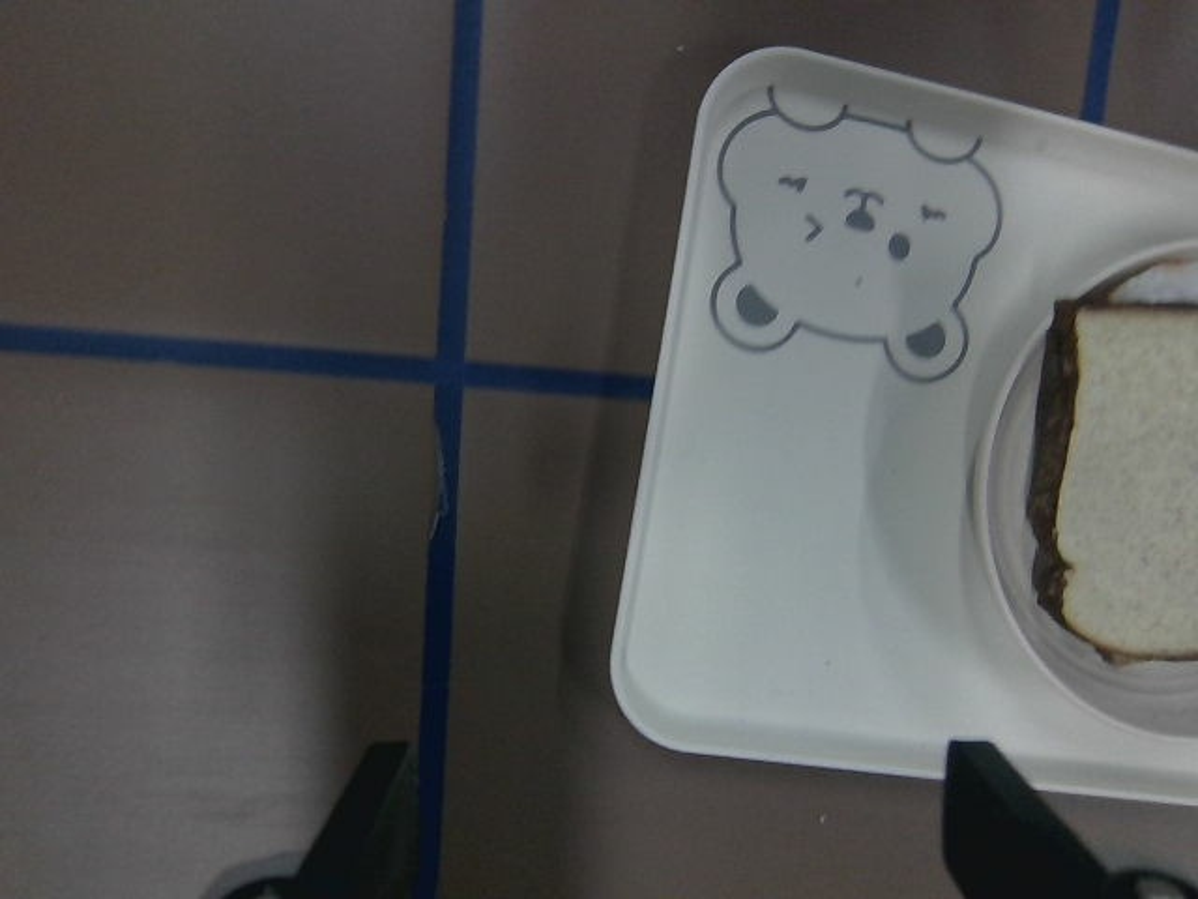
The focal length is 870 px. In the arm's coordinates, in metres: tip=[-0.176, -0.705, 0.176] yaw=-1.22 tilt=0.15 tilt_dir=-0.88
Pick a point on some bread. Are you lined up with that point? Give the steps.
Bread: pixel (1112, 497)
Going straight down, the gripper lands at: (570, 573)
Error right in the image ≈ 0.204 m
Error up in the image ≈ 0.030 m
Image right, in the arm's axes = (cos(yaw), sin(yaw)) = (cos(-1.22), sin(-1.22)) = (0.344, -0.939)
Image up, in the arm's axes = (-sin(yaw), cos(yaw)) = (0.939, 0.344)
Move = error right · image right + error up · image up = 0.204 · (0.344, -0.939) + 0.030 · (0.939, 0.344) = (0.098, -0.181) m
New position = tip + move = (-0.176, -0.705) + (0.098, -0.181) = (-0.078, -0.886) m
Distance to move = √(0.098² + (-0.181)²) = 0.206 m
Lined up (within 0.02 m)? 0.206 ≥ 0.02, so no
